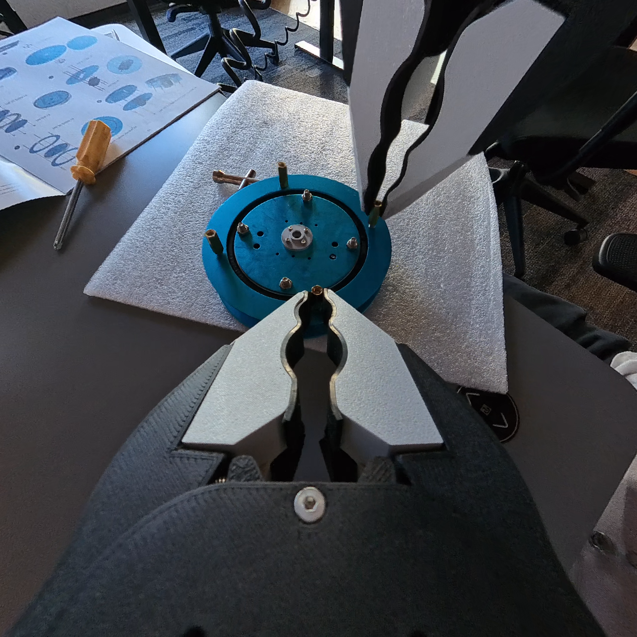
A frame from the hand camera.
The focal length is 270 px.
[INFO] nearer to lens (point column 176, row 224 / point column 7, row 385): point column 7, row 385
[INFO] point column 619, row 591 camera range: 5.1 in
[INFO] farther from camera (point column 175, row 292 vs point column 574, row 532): point column 175, row 292
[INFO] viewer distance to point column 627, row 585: 5.1 in
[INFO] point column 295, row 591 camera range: 1.6 in
